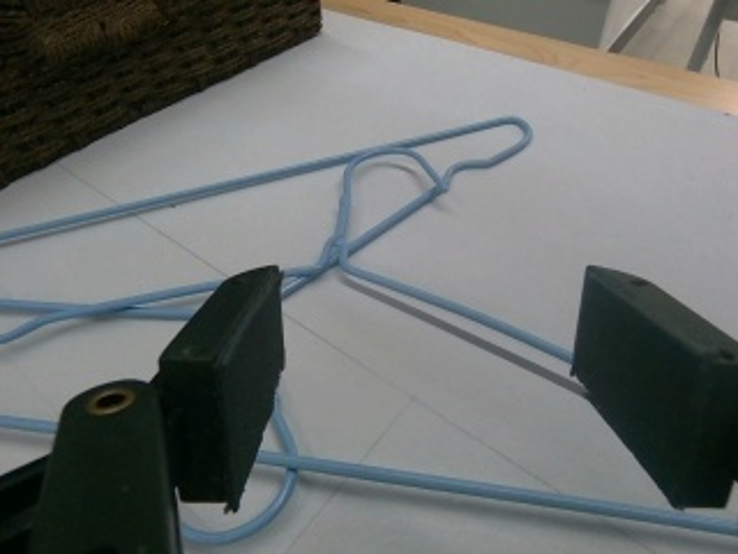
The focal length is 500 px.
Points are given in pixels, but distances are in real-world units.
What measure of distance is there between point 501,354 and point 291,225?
13.4cm

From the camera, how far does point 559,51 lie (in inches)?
17.72

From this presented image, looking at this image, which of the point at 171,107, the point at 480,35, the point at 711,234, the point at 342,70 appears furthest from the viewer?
the point at 480,35

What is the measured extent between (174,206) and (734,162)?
333 mm

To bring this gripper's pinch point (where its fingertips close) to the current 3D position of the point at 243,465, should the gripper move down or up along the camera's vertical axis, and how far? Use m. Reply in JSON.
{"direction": "down", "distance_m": 0.021}

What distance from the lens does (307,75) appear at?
0.398m

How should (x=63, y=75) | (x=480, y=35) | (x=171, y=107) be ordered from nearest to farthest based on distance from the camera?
1. (x=63, y=75)
2. (x=171, y=107)
3. (x=480, y=35)

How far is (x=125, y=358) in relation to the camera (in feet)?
0.727

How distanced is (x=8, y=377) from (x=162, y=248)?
0.090m

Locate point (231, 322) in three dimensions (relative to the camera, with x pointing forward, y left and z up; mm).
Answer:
(80, 22, -7)

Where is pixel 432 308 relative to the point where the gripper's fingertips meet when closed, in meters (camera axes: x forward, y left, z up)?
(0.118, -0.017, -0.006)

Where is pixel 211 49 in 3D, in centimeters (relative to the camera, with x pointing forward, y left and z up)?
(37.9, 11.9, 17.1)

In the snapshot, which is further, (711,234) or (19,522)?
(711,234)

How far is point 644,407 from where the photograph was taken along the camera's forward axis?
0.080 m

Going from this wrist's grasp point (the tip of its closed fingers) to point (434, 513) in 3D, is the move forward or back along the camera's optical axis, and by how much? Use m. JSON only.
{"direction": "forward", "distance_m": 0.057}

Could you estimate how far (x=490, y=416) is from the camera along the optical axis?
0.192 m

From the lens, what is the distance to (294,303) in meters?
0.238

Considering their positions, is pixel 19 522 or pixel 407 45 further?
pixel 407 45

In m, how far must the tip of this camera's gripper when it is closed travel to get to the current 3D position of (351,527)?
0.096

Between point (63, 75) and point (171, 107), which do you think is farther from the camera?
point (171, 107)

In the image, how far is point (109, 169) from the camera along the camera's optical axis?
12.70 inches

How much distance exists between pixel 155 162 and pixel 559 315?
26.2cm

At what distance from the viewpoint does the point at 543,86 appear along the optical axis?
366 millimetres

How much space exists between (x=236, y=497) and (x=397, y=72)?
0.373 m

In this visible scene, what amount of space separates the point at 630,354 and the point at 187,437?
0.237 feet

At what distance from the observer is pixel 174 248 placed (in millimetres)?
270

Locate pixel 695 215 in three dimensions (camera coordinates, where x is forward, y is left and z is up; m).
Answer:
(0.261, -0.174, 0.033)
